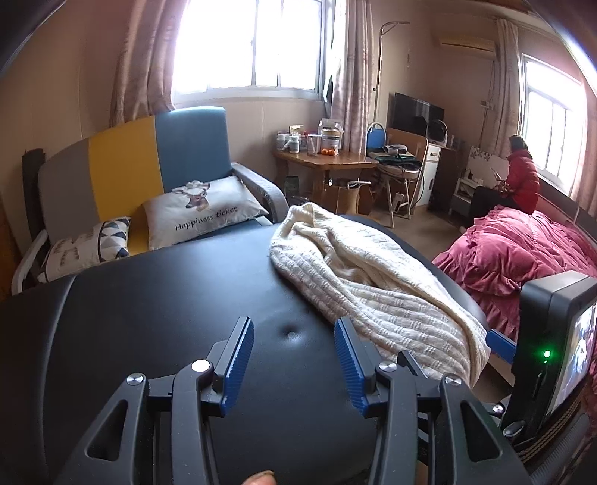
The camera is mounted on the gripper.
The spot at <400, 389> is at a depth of 6.2 centimetres.
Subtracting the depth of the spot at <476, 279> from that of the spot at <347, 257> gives -20.5 centimetres.
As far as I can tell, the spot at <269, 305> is 38.7 centimetres from the camera.
